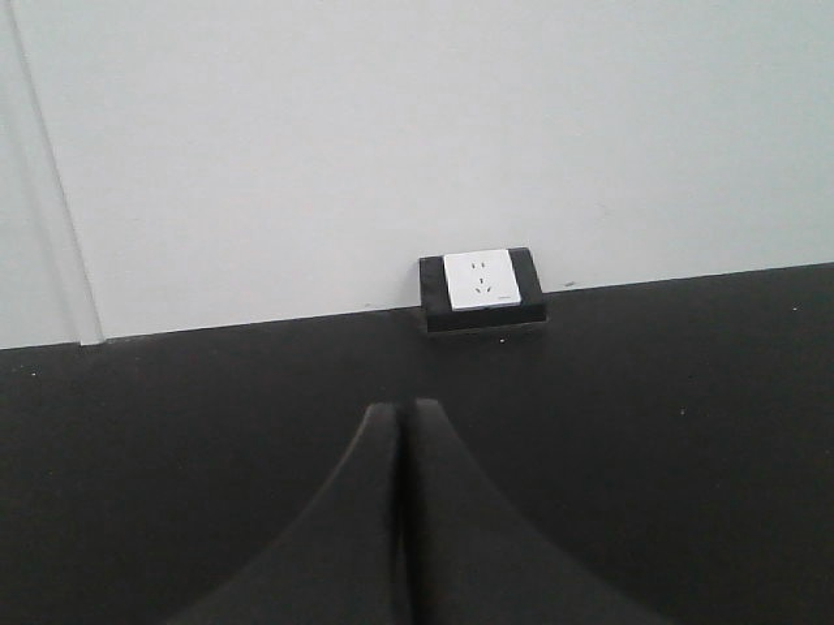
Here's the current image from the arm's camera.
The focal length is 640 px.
Let's figure out how wide the wall socket at [482, 280] is. Use a full sentence. -> The wall socket at [482, 280] is roughly 8.7 centimetres across.
Estimate how far from the lens the wall socket at [482, 280] is. Use a full sentence. -> The camera is separated from the wall socket at [482, 280] by 80.1 centimetres.
